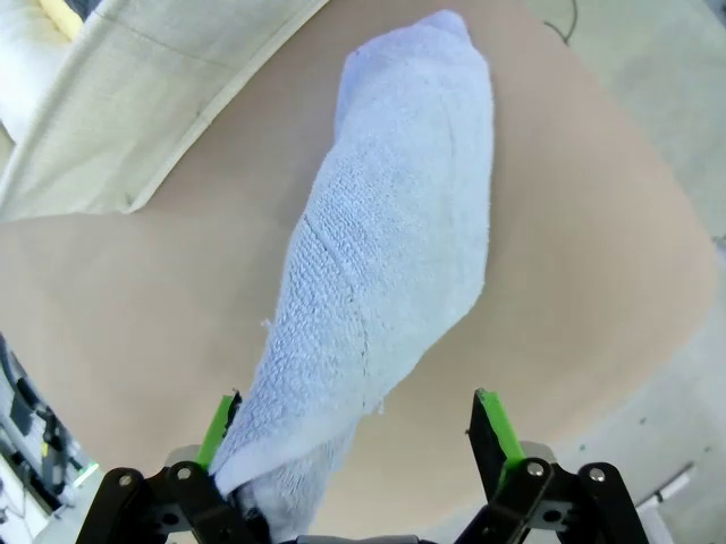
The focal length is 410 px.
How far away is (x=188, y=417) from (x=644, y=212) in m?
0.388

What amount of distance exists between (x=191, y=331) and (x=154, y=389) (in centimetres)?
7.8

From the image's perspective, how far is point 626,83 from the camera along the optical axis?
97.2cm

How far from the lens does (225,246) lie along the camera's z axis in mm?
283

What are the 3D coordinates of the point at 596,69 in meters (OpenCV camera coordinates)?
(0.691, -0.630, 0.983)

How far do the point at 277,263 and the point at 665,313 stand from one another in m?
0.277

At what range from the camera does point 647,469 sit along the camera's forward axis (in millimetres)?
1197

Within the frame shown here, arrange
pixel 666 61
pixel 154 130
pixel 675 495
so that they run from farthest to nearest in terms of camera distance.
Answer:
pixel 675 495 > pixel 666 61 > pixel 154 130

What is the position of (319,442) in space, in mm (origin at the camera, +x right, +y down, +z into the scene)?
(-11, 41, 99)

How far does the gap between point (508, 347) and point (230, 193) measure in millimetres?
217

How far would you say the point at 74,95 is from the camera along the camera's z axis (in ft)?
0.472

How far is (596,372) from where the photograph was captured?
0.837ft

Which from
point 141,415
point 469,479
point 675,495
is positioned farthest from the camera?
point 675,495

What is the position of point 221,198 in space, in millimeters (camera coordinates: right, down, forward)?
(-100, -58, 276)

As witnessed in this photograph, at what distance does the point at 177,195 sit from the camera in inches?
11.08

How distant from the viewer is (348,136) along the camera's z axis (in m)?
0.162

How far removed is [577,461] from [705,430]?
57.0 centimetres

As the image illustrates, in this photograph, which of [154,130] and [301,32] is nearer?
[154,130]

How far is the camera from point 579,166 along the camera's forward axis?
23.0 centimetres

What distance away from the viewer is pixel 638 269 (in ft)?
0.773

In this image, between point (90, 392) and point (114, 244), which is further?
point (90, 392)

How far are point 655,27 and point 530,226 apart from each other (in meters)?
1.301

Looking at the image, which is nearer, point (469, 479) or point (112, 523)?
point (112, 523)
